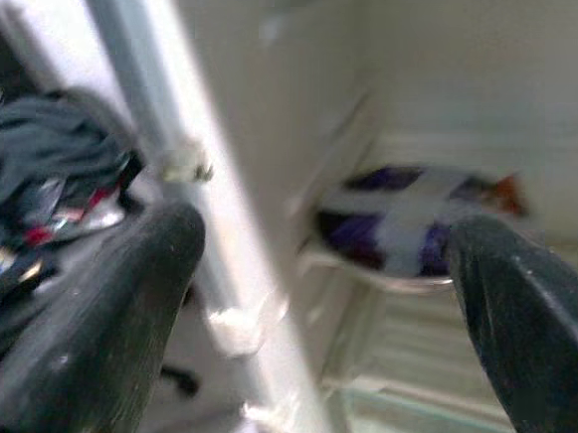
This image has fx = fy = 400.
<question>Is the point at <375, 69> more than 0.3 m from where the picture was taken? Reply YES or NO.</question>
<answer>YES</answer>
<question>Do you think the point at <179, 298> or the point at <88, 101> is closer to the camera?</question>
<answer>the point at <179, 298></answer>
<question>If you measured from the camera, would the point at <182, 288> or the point at <356, 330> be closer?</question>
<answer>the point at <182, 288></answer>
<question>What's the distance to the point at <172, 158> from the camera position? Round it.</question>
<answer>0.19 m</answer>
<question>Give the 3D distance separating the point at <172, 158> and the point at <375, 69>. Round it.</question>
<answer>0.33 m</answer>
<question>For this image, determine the depth of the point at <362, 302>. Round it.</question>
<answer>0.46 m</answer>
<question>What's the length of the vector from the point at <179, 298> to the point at <88, 101>? Round it.</question>
<answer>0.84 m</answer>
<question>Using depth, how far is the point at <182, 288> from the point at <356, 330>? Round it.</question>
<answer>0.37 m</answer>
